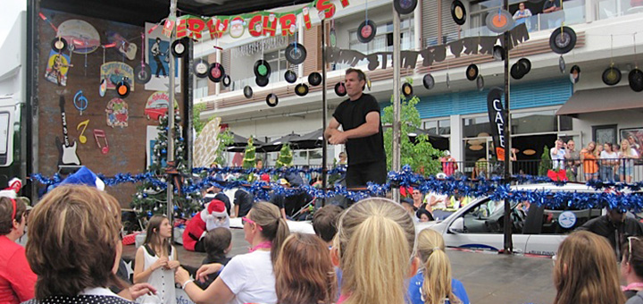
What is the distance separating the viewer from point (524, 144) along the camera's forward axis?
18875 mm

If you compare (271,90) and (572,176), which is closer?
(572,176)

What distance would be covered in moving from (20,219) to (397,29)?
476 centimetres

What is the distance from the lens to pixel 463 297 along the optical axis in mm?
2871

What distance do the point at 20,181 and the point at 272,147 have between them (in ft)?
39.8

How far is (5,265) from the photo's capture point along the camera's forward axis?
2711 millimetres

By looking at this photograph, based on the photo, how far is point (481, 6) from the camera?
63.0 ft

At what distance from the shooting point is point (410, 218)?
1896mm

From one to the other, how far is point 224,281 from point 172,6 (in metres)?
5.44

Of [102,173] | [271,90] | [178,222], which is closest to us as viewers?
[178,222]

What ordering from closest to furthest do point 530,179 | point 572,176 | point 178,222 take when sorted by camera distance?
point 530,179
point 178,222
point 572,176

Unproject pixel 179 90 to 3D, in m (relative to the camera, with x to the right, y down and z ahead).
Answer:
(-2.83, -1.22, 10.31)

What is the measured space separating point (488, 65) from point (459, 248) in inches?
462

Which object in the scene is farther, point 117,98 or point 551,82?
point 551,82

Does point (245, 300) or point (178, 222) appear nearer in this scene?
point (245, 300)

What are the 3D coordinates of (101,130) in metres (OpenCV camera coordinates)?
(-4.30, -0.41, 10.12)

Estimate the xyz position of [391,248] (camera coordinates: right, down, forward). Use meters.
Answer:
(0.22, 0.30, 1.64)

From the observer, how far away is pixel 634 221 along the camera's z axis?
579 centimetres

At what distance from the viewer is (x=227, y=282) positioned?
2994mm

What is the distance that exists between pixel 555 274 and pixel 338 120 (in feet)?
11.8

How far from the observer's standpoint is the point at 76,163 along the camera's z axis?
9.81 m

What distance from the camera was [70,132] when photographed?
9.75 m

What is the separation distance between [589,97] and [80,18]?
1452 centimetres
